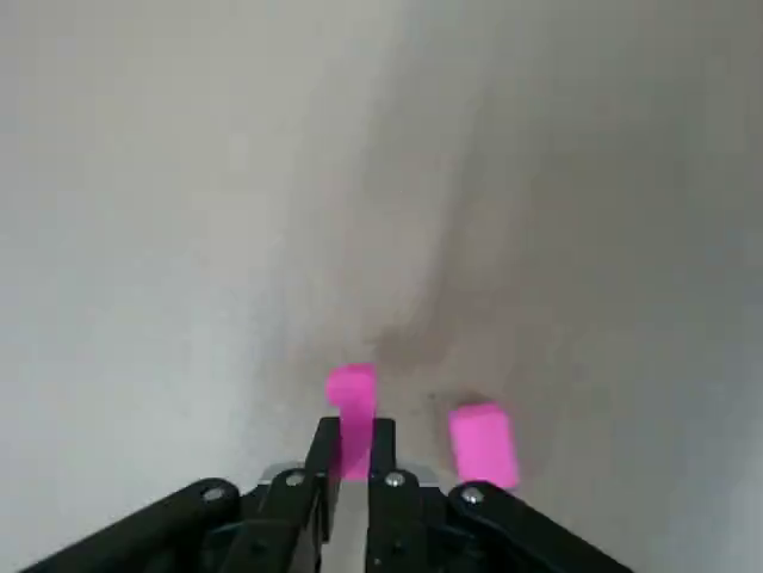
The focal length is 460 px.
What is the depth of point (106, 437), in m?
0.21
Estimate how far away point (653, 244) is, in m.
0.19
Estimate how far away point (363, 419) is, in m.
0.14
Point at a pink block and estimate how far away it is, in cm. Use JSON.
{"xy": [481, 426], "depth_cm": 19.3}
